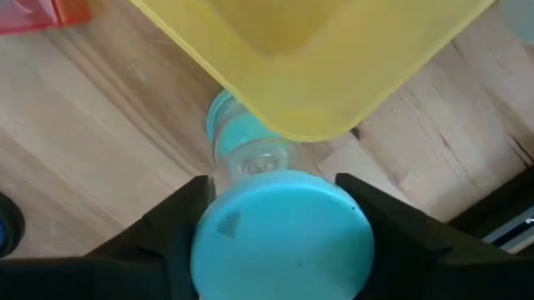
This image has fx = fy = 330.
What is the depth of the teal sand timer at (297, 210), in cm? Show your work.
Physical span ≈ 3.3 cm
Edges: (215, 201), (365, 218)
Span in the image = √((365 - 215)² + (218 - 201)²) = 151 px
Depth = focal length · physical span / span in the image = 330 · 3.3 / 151 = 7.2 cm
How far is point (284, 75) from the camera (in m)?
0.154
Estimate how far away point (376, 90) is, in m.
0.096
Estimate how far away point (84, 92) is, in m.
0.156
